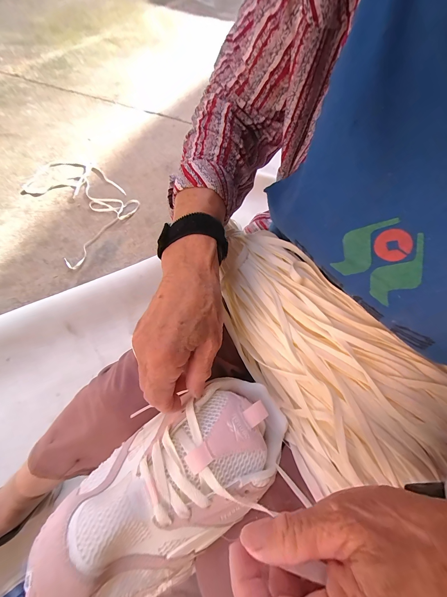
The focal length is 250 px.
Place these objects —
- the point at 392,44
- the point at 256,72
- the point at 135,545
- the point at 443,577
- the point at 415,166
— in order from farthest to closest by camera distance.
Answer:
the point at 256,72
the point at 135,545
the point at 415,166
the point at 392,44
the point at 443,577

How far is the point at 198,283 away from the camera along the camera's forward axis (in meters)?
0.197

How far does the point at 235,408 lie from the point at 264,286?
0.415 ft

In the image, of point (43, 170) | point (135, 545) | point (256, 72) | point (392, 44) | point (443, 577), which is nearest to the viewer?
point (443, 577)

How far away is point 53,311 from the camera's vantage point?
656 millimetres

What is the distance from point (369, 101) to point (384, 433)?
0.256 m

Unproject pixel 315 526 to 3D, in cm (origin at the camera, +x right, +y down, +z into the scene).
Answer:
(4.7, 11.7, 12.8)

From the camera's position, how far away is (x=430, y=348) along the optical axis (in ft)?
0.705

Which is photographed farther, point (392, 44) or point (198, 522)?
point (198, 522)

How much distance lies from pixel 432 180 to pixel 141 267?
0.676 m

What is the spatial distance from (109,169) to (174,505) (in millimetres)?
1197

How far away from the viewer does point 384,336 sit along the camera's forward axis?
245 mm

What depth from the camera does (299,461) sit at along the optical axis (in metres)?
0.248

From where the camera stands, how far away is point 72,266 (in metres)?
0.787

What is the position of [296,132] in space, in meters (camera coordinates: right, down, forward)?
(0.069, -0.156, 0.235)

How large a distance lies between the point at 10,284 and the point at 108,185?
1.707ft

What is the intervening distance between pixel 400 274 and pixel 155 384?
20.7 centimetres

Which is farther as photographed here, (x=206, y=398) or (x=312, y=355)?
(x=312, y=355)

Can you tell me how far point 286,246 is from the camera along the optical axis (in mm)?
295

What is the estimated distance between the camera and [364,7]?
0.459ft

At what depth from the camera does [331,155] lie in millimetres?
189

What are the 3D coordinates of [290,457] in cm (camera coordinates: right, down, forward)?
(6.6, 15.7, 24.7)

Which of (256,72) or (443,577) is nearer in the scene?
(443,577)
